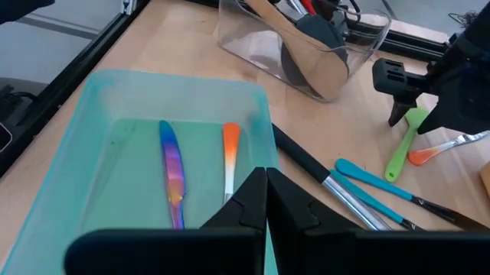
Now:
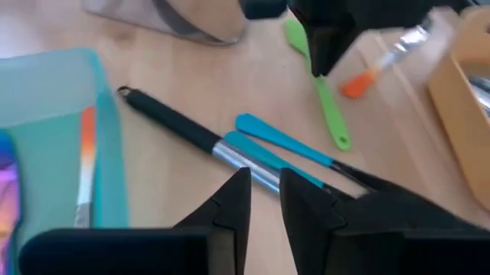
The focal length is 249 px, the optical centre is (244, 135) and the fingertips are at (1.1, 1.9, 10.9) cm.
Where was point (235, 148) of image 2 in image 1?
[340, 183]
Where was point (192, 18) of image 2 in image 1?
[308, 76]
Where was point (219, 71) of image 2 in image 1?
[320, 120]
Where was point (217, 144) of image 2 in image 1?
[327, 177]
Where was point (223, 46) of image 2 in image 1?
[321, 102]
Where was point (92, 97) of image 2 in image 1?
[237, 116]
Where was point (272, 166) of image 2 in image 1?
[364, 201]
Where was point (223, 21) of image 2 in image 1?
[329, 84]
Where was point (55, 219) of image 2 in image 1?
[206, 200]
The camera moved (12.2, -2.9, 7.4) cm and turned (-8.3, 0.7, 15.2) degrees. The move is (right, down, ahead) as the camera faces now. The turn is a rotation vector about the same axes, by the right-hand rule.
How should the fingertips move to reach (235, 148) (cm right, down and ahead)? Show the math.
In image 1: (340, 183)
Lens distortion: small
Without the rotation = (340, 183) rotated by (8.3, -0.7, -15.2) degrees = (340, 121)
Parallax in x = 340 - 235 = 105 px
Pixels from centre = 340 - 244 = 96 px
Depth = (focal length × move right - pixels from centre × move ahead) / parallax = (249 × 12.2 - 96 × 7.4) / 105 = (3037.8 - 710.4) / 105 = 2327.4 / 105 = 22.2 cm
Right of the camera = (x - centre x) × depth / focal length = (235 - 244) × 22.2 / 249 = -0.8 cm
Down from the camera = (y - centre y) × depth / focal length = (148 - 135) × 22.2 / 249 = 1.2 cm
Offset = (right, down, depth) - fingertips = (-0.8, 1.2, 22.2) - (1.1, 1.9, 10.9) = (-1.9, -0.7, 11.3) cm
Between the fingers? no
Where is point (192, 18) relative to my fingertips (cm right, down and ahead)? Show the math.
In image 1: (308, 76)
Lens distortion: small
Without the rotation = (308, 76) rotated by (8.3, -0.7, -15.2) degrees = (285, 21)
Parallax in x = 285 - 192 = 93 px
Pixels from centre = 285 - 244 = 41 px
Depth = (focal length × move right - pixels from centre × move ahead) / parallax = (249 × 12.2 - 41 × 7.4) / 93 = (3037.8 - 303.4) / 93 = 2734.4 / 93 = 29.4 cm
Right of the camera = (x - centre x) × depth / focal length = (192 - 244) × 29.4 / 249 = -6.1 cm
Down from the camera = (y - centre y) × depth / focal length = (18 - 135) × 29.4 / 249 = -13.8 cm
Offset = (right, down, depth) - fingertips = (-6.1, -13.8, 29.4) - (1.1, 1.9, 10.9) = (-7.2, -15.7, 18.5) cm
Between the fingers? no
